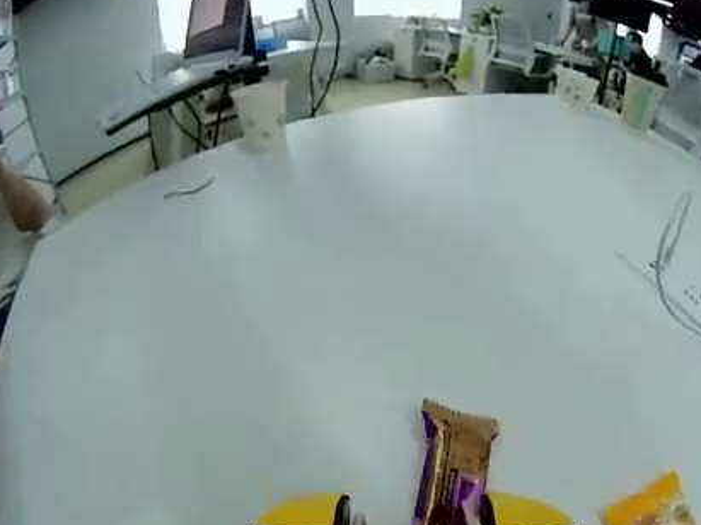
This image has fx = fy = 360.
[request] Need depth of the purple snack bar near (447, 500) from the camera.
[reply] It's 4.5 in away.
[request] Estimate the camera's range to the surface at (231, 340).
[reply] That's 8.3 in.
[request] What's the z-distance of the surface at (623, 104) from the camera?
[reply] 20.5 in from the camera.
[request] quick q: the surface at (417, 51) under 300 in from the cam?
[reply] Yes.
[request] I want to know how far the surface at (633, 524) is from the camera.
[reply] Roughly 3.6 in from the viewpoint.
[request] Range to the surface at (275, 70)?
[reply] Depth: 67.0 in.
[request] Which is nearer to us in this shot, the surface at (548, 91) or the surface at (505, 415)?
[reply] The surface at (505, 415) is the nearer one.
